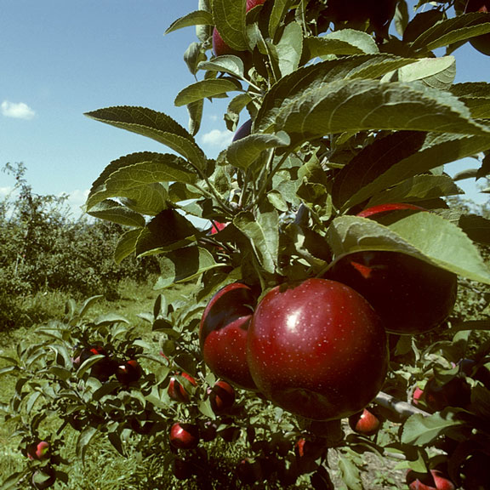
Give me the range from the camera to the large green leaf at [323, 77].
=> around 11.6 in
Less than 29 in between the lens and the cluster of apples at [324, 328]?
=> yep
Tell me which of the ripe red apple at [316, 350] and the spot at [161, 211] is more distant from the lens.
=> the spot at [161, 211]
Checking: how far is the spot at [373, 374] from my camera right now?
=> around 12.2 in
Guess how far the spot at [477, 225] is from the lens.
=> around 13.0 in
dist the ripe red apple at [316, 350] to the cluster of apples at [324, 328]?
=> around 0.5 in
